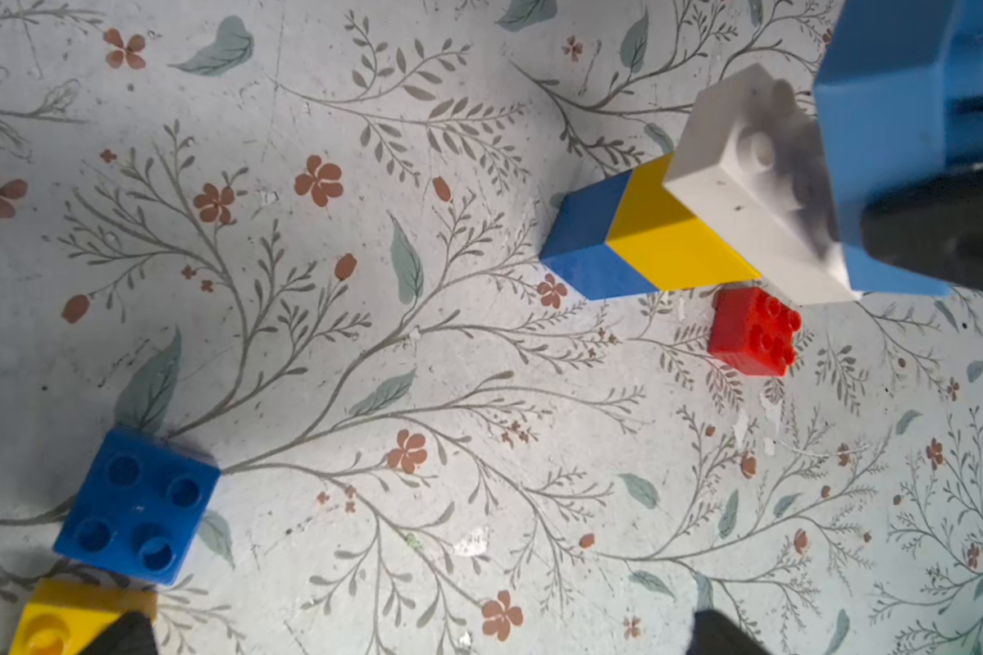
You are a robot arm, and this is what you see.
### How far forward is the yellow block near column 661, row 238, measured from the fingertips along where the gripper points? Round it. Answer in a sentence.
The approach-axis offset between the TCP and the yellow block near column 661, row 238 is 0.11m.

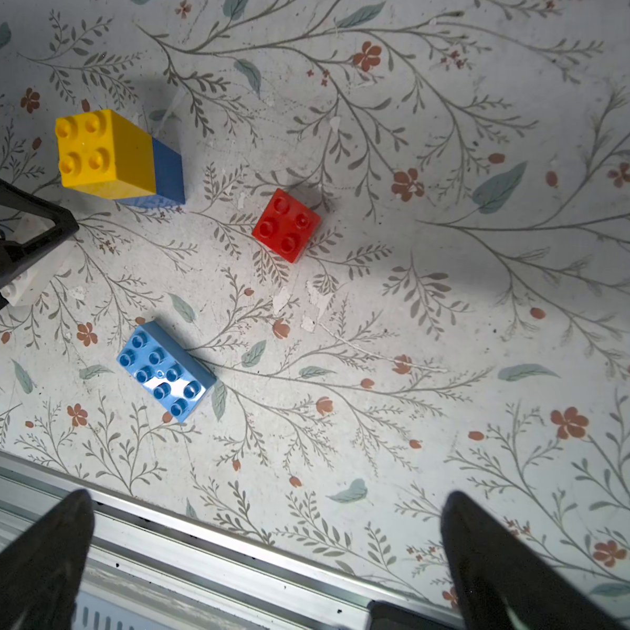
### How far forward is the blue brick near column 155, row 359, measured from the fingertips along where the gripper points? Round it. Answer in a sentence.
The approach-axis offset between the TCP and the blue brick near column 155, row 359 is 0.14m.

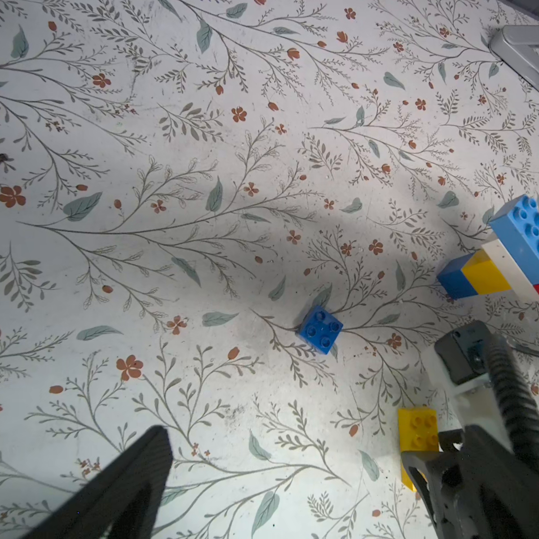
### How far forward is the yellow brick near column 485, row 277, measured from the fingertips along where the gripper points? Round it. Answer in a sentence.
The approach-axis offset between the TCP and the yellow brick near column 485, row 277 is 0.19m.

